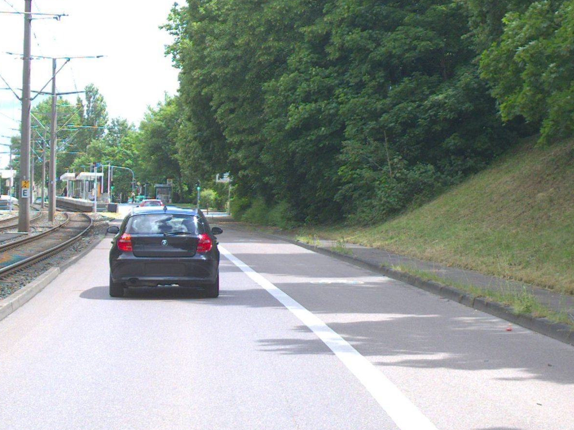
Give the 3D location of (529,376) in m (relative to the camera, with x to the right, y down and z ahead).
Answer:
(2.13, 1.42, 14.66)

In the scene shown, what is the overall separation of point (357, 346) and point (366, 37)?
1750 inches

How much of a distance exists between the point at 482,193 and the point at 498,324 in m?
31.2

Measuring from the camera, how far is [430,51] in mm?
59773

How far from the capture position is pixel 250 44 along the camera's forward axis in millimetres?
73602

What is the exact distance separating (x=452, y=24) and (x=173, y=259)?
37485 mm

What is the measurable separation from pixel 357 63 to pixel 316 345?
1870 inches

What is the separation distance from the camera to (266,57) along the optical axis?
69.5 meters

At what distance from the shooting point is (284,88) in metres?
65.9

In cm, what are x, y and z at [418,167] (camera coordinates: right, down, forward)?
(468, -166, 5908)

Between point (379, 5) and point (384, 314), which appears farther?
point (379, 5)

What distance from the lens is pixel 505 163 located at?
5838cm

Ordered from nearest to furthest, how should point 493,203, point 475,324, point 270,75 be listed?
point 475,324
point 493,203
point 270,75

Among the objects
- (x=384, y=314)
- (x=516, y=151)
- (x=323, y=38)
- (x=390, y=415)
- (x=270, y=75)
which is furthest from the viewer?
(x=270, y=75)

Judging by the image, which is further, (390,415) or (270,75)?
(270,75)

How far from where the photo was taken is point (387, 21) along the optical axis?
62.7 m

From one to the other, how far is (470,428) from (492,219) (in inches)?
1294

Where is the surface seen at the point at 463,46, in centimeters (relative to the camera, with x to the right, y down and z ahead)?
(640, -609, 6056)

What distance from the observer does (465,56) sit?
201ft

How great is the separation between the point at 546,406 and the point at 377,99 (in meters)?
48.3

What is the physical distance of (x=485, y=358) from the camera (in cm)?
1629

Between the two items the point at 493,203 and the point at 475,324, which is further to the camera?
the point at 493,203

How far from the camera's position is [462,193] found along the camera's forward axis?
56489 mm
